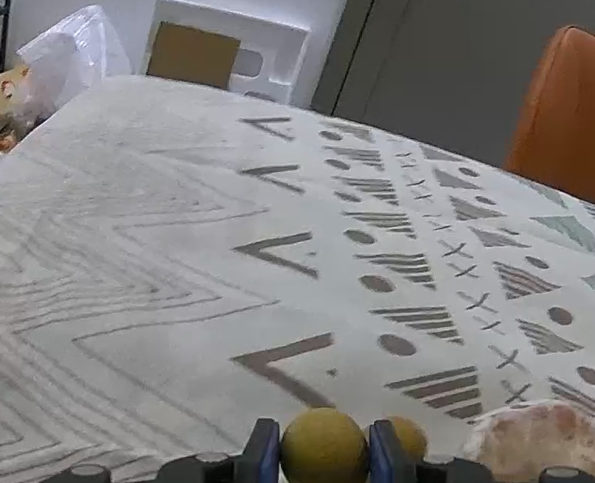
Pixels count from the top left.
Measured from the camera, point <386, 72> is 165.2 cm away.
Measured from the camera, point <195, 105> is 43.3 cm away.
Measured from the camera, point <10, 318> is 20.8 cm away.
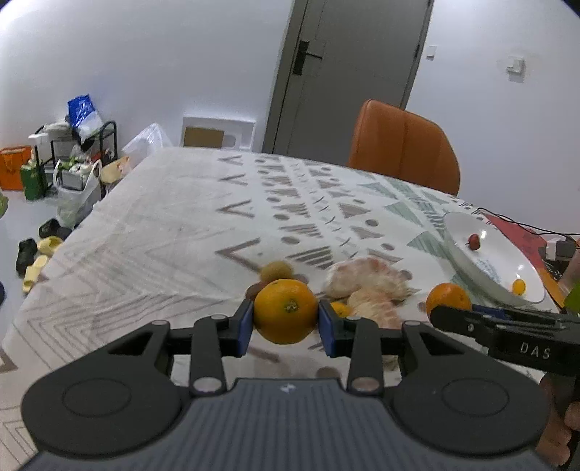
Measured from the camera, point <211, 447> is 3.9 cm away.
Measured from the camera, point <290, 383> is 6.0 cm away.
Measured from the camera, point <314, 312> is 13.4 cm away.
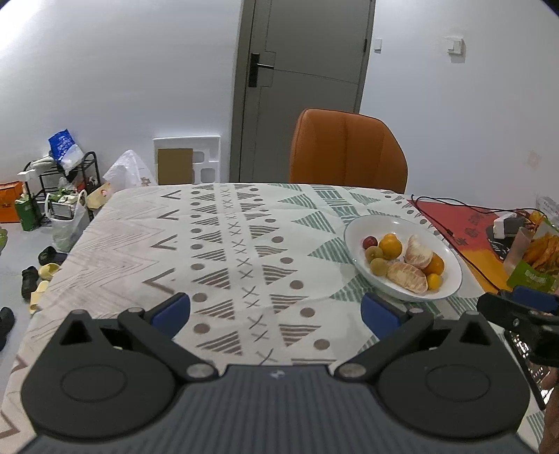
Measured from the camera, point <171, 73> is 131.8 cm away.
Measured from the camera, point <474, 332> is 7.1 cm away.
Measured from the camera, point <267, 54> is 136.6 cm away.
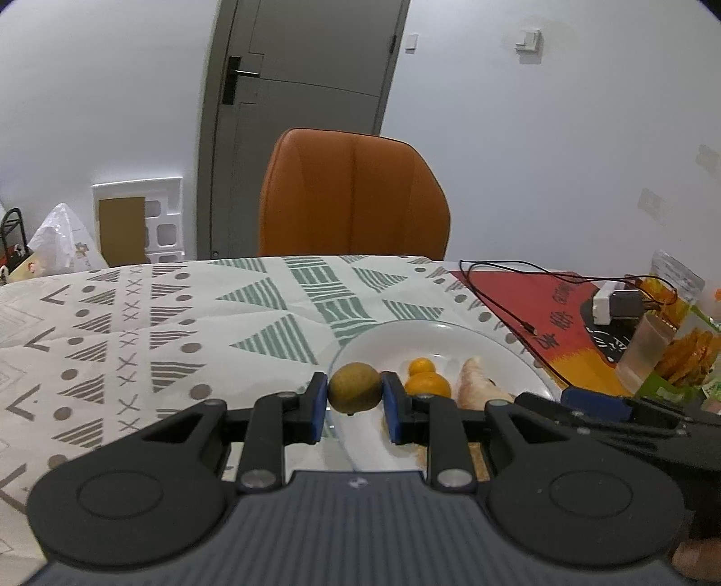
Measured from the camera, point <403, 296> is 42.1 cm away.
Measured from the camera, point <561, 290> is 59.0 cm away.
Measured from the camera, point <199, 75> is 109.4 cm away.
